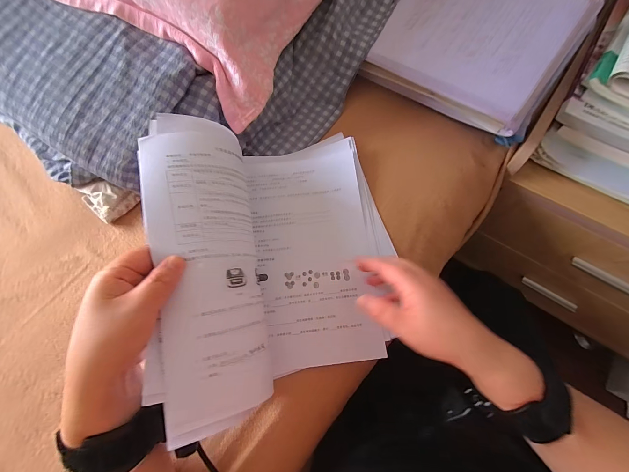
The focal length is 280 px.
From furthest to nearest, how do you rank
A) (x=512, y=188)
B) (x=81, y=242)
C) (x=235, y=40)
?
(x=512, y=188), (x=81, y=242), (x=235, y=40)

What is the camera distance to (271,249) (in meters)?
0.363

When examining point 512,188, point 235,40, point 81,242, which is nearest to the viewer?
point 235,40

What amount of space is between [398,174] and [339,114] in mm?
137

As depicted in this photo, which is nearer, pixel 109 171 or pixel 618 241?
pixel 109 171

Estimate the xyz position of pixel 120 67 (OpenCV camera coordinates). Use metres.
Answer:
(-0.235, -0.204, 0.333)

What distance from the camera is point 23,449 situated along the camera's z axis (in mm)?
306

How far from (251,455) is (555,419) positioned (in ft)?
0.936

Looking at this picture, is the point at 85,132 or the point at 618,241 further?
the point at 618,241

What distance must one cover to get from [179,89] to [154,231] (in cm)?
20.2

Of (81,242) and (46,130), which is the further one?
(81,242)

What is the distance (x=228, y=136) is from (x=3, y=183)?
16.14 inches

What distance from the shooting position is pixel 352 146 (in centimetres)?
38.8

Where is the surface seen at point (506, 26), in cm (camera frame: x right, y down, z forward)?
(27.1, -29.5, 38.8)

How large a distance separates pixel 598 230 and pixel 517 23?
325mm

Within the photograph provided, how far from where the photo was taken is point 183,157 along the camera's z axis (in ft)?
0.926

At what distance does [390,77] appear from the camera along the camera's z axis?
0.419m

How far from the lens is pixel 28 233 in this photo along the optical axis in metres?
0.406

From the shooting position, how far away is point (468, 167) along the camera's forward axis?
1.328ft

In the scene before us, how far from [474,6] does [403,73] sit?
0.456ft

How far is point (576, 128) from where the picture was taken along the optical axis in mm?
395

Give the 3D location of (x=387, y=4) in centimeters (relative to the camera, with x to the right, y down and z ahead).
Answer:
(11.1, -35.2, 41.9)

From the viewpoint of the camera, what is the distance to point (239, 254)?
280 mm
